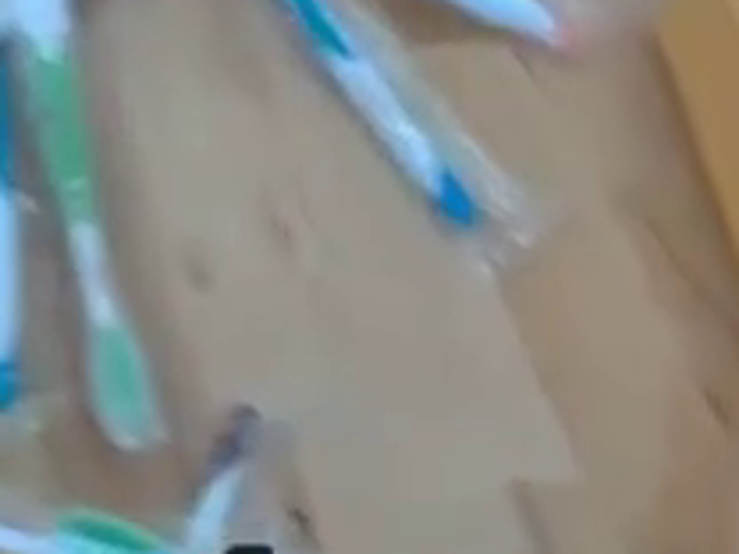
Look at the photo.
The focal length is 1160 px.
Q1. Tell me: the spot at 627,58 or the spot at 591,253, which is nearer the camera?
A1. The spot at 591,253 is closer to the camera.

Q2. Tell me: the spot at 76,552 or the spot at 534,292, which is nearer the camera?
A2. The spot at 76,552 is closer to the camera.

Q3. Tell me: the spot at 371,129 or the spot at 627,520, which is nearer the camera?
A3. The spot at 627,520 is closer to the camera.

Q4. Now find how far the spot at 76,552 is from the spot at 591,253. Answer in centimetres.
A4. About 16.9 centimeters.

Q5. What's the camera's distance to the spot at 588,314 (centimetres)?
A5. 32.6 centimeters from the camera.

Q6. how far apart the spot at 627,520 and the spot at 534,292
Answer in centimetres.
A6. Best guess: 6.9 centimeters.

